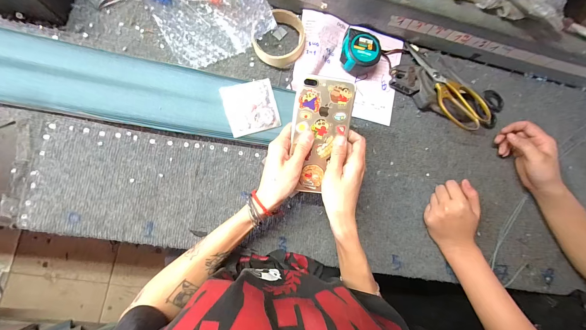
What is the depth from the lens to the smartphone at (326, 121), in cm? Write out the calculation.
Opposite edges: (328, 77), (309, 192)
Real span across the view ≈ 15.6 cm
Span in the image = √((328 − 309)² + (192 − 77)²) = 117 px
Focal length ≈ 250 px
Depth = focal length × real span / span in the image = 250 × 15.6 / 117 = 33.3 cm
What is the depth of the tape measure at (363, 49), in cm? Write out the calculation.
Opposite edges: (358, 30), (358, 77)
Real span across the view ≈ 8.0 cm
Span in the image = 77 − 30 = 47 px
Depth = focal length × real span / span in the image = 250 × 8.0 / 47 = 42.6 cm
